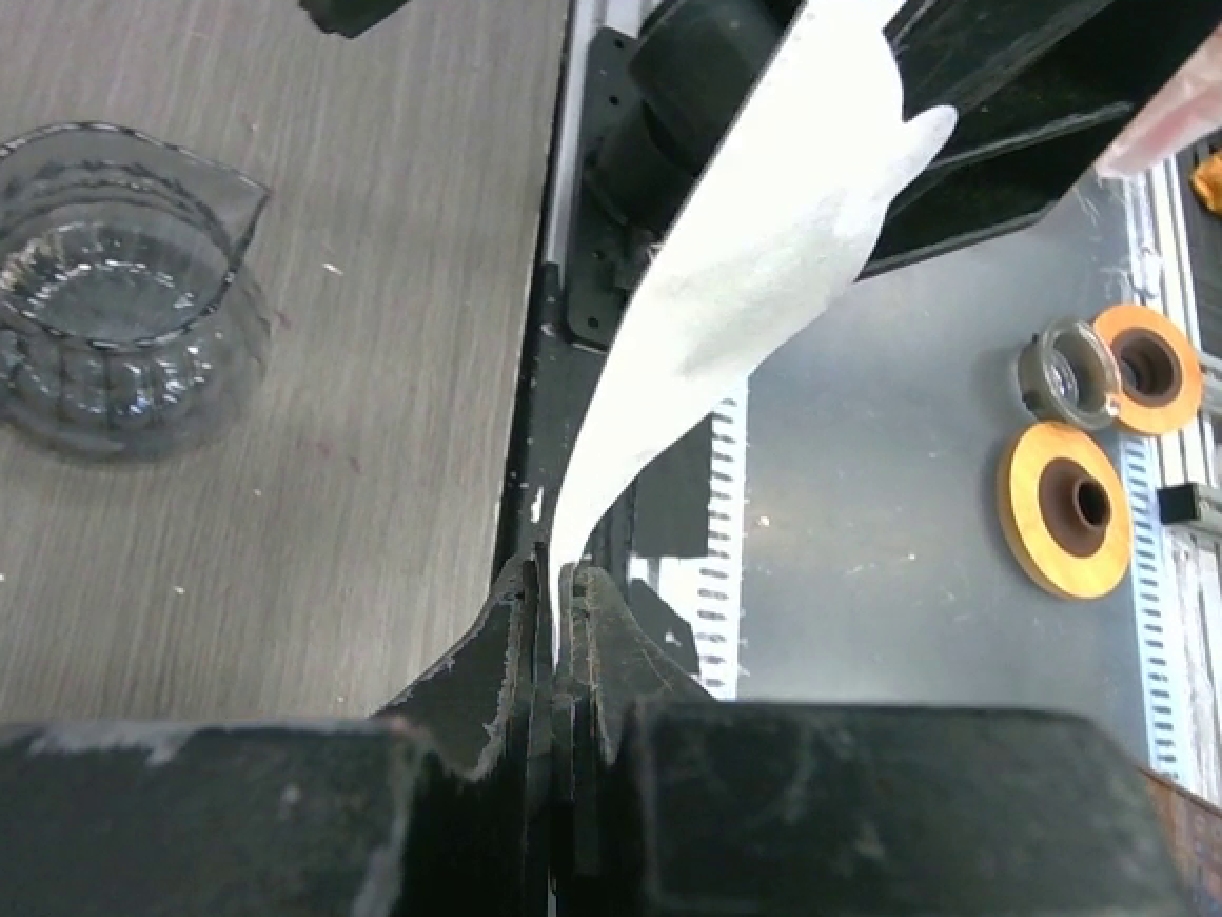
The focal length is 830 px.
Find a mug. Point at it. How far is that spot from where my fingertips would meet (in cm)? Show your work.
Where the fingertips would meet: at (556, 580), depth ≈ 14.9 cm
Mug: at (154, 346), depth ≈ 25.6 cm
Forward = object depth - fingertip depth = 25.6 - 14.9 = 10.7 cm
Right of the fingertips ≈ -12.8 cm
Down from the fingertips ≈ -5.9 cm
Straight-line distance = √(forward² + right² + down²) = √(10.7² + (-12.8)² + (-5.9)²) = 17.7 cm
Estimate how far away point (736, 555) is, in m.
0.44
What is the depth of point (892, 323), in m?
0.53
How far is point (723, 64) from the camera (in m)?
0.33
